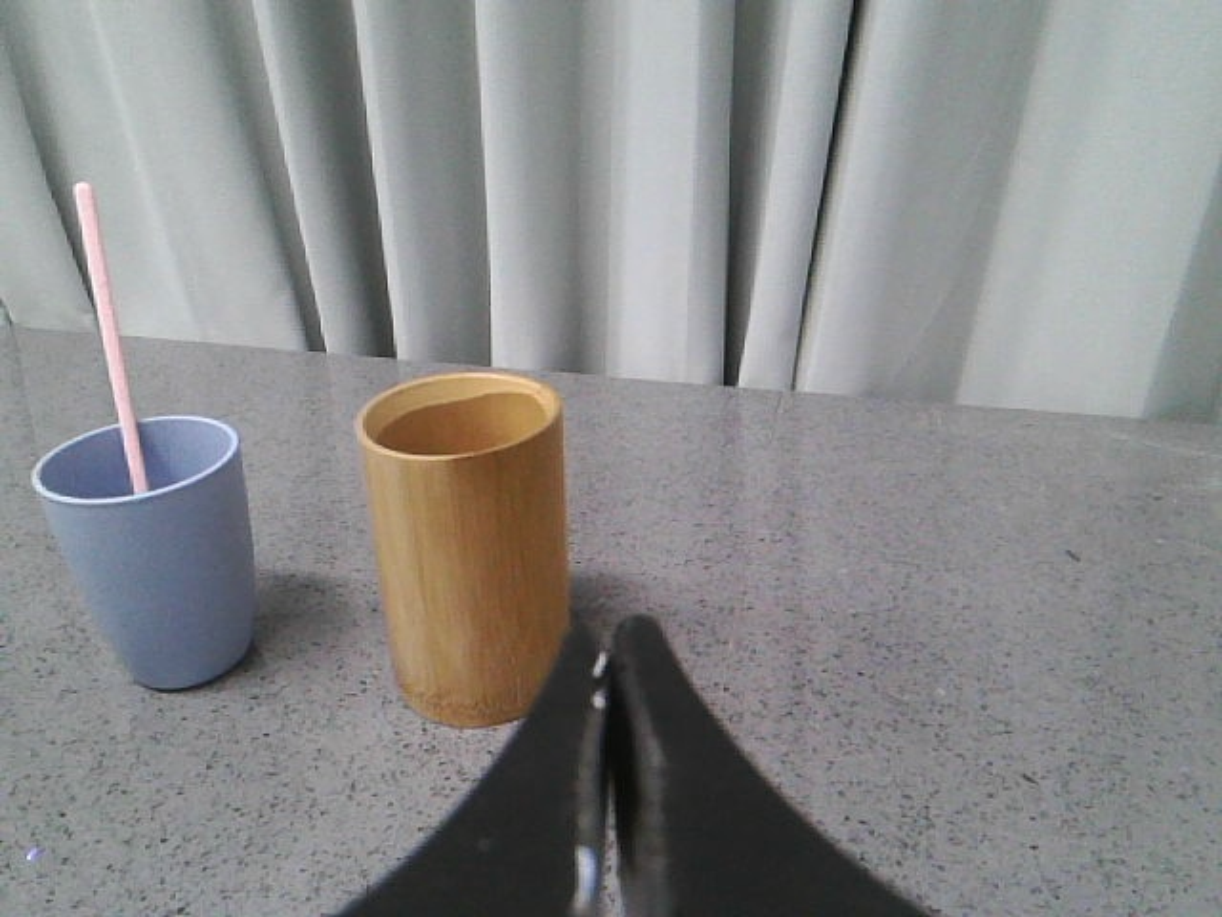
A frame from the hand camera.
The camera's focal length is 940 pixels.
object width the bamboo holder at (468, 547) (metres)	0.076
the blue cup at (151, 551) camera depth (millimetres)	372
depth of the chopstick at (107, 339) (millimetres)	415
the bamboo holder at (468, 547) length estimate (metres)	0.149
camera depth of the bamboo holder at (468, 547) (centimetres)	35.0
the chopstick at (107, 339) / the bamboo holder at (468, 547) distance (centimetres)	19.8
